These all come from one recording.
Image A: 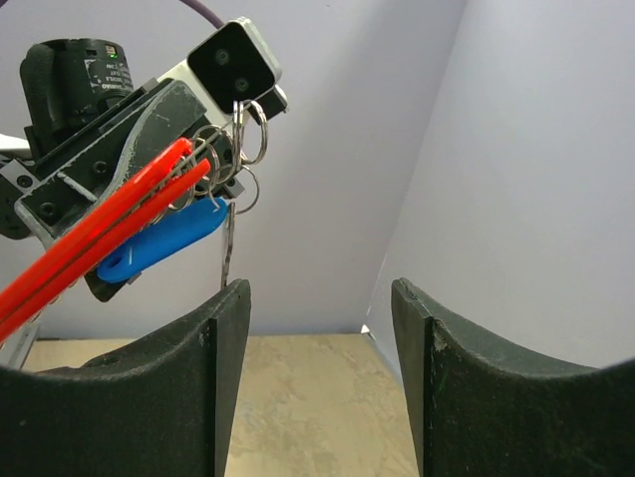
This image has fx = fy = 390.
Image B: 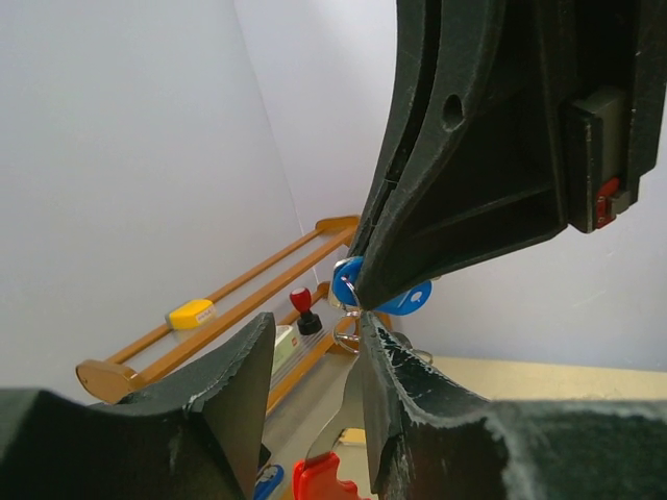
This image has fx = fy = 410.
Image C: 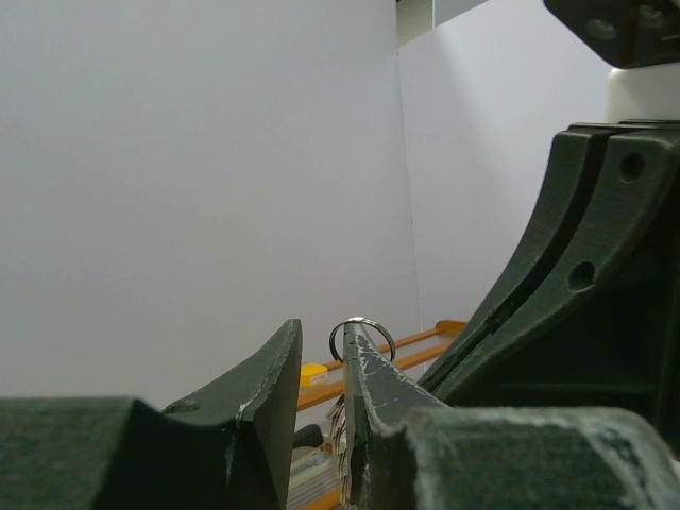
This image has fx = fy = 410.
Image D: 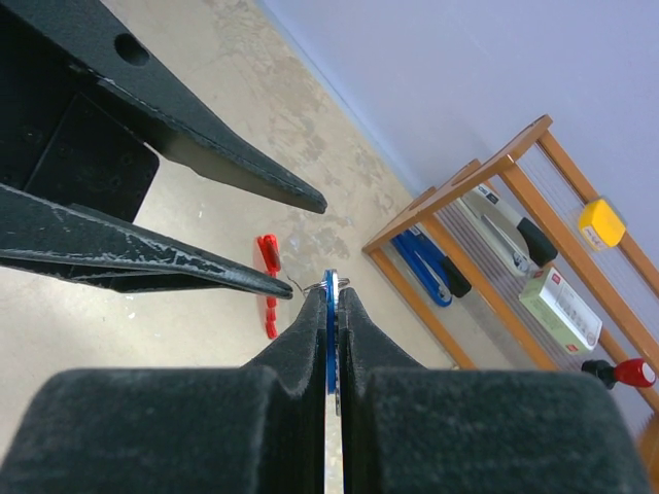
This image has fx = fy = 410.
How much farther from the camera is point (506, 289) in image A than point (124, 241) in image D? 545 mm
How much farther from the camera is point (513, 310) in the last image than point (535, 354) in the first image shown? 468 mm
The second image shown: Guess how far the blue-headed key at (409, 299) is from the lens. 171 mm
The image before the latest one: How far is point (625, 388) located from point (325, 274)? 657 mm
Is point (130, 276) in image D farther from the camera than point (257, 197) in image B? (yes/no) no
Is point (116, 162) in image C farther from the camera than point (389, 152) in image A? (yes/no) no
